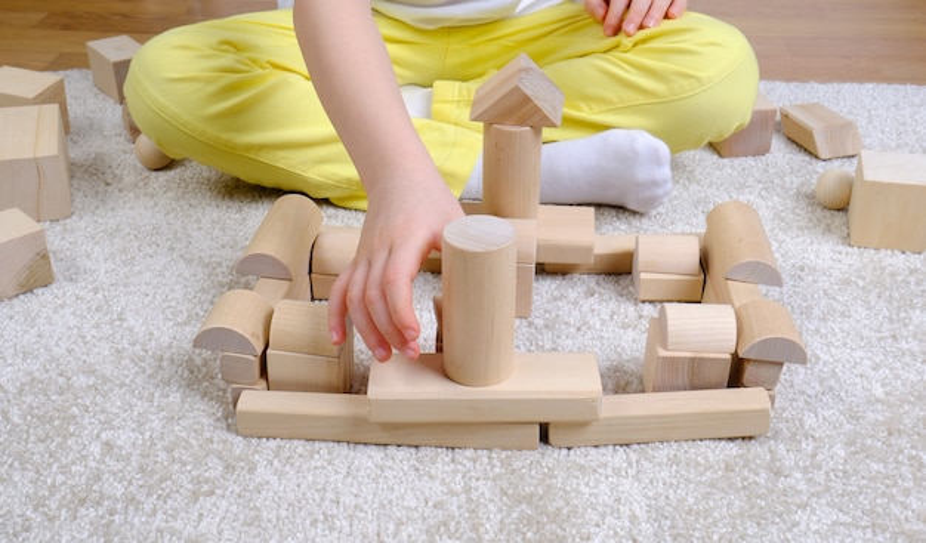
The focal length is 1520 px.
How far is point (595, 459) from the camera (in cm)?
70.1
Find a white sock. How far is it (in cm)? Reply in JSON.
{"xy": [599, 172], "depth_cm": 90.0}
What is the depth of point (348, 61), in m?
0.757
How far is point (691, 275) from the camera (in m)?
0.817
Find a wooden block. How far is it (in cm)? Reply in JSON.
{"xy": [360, 428], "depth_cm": 70.3}
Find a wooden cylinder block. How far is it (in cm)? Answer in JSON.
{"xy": [480, 299], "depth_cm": 66.1}
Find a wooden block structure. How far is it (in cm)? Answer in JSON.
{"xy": [482, 336], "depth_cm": 67.0}
